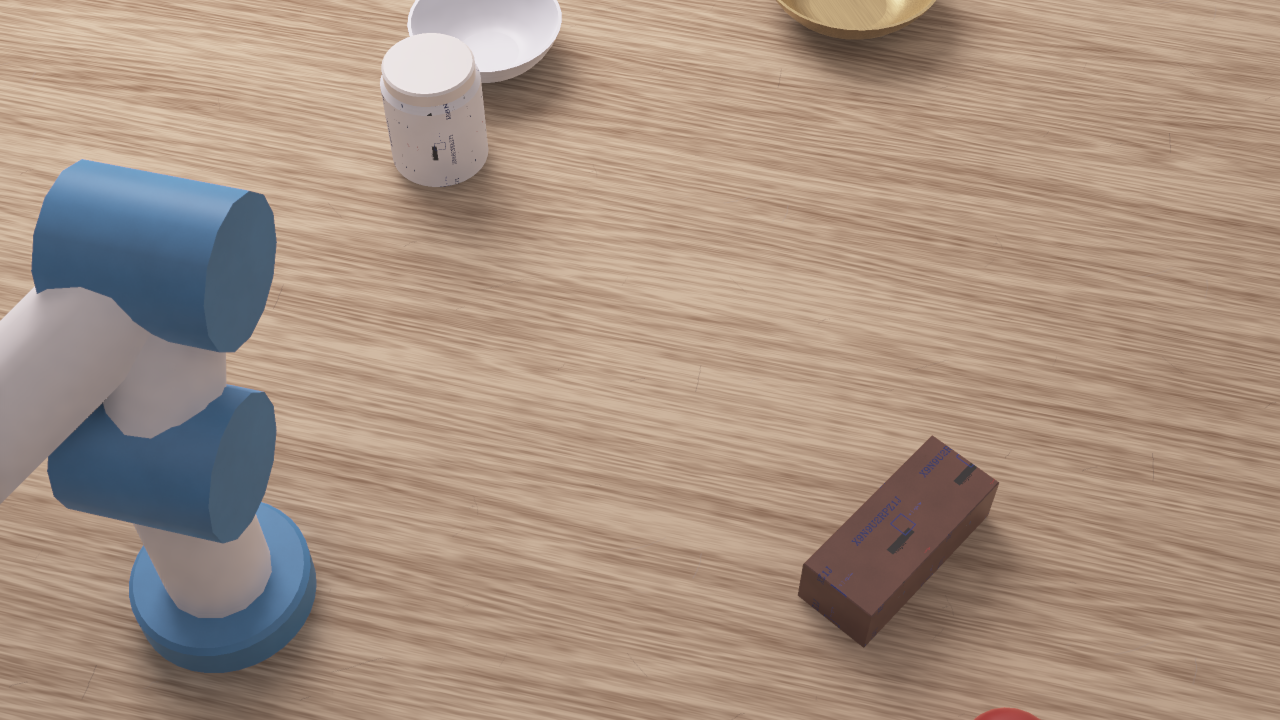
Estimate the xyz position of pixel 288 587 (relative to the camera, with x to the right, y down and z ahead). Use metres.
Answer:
(-0.249, 0.161, 1.106)

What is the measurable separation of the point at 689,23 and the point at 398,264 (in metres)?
0.399

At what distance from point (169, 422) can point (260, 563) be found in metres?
0.183

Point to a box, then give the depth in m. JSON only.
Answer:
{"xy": [897, 540], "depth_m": 1.115}

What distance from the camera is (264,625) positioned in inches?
42.83

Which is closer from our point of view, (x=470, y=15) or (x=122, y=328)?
(x=122, y=328)

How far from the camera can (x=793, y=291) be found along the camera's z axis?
1315mm

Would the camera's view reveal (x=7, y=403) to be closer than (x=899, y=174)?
Yes

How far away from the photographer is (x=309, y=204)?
137.3 cm

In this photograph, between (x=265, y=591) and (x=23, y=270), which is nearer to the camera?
(x=265, y=591)

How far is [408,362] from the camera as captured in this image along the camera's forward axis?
126.9 centimetres

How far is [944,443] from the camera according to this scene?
48.14 inches

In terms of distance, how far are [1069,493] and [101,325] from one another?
0.716 m

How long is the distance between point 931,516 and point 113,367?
57.2cm

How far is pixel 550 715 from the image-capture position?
3.561 feet

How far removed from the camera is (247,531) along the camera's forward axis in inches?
41.41

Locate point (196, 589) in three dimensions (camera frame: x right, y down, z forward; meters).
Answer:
(-0.301, 0.156, 1.058)

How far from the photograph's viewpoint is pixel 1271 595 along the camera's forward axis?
1143 millimetres
